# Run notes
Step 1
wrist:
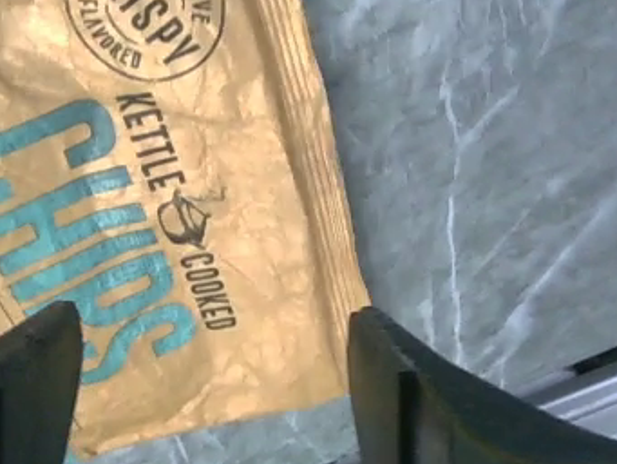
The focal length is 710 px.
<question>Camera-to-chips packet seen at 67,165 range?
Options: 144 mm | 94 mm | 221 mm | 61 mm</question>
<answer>221 mm</answer>
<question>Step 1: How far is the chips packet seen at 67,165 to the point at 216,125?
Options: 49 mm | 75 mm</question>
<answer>49 mm</answer>
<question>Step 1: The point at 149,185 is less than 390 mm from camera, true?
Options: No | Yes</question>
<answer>Yes</answer>
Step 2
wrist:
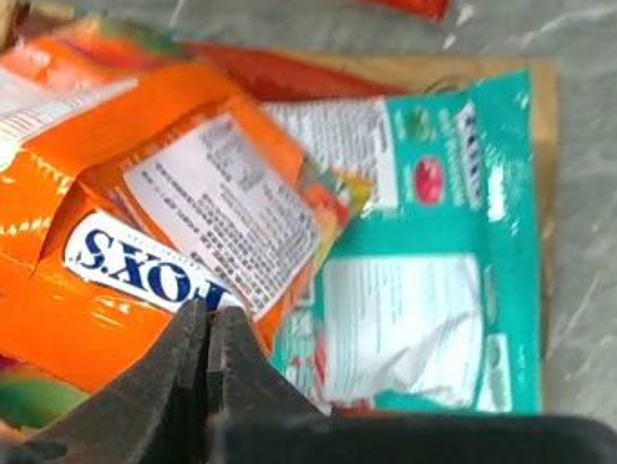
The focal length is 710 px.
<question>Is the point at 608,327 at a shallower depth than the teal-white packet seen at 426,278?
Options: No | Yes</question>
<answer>No</answer>
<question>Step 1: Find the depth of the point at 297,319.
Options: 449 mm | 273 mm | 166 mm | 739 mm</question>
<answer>273 mm</answer>
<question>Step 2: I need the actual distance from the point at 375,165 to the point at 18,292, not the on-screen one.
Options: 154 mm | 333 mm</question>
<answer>154 mm</answer>
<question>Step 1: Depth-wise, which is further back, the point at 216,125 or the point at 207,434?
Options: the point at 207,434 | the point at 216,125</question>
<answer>the point at 207,434</answer>
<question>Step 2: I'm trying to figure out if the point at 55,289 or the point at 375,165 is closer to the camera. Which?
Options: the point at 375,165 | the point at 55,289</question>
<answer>the point at 55,289</answer>
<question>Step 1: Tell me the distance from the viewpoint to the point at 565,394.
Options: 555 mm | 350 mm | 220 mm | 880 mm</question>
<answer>350 mm</answer>
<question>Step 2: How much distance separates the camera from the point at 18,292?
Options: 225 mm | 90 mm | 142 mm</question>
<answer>142 mm</answer>
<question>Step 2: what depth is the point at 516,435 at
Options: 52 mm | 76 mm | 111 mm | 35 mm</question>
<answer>35 mm</answer>
